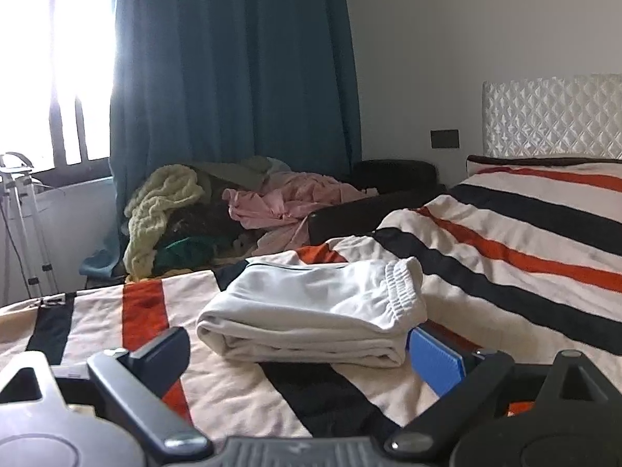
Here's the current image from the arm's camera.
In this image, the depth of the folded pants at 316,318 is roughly 518 mm.
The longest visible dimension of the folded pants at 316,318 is 322 mm.
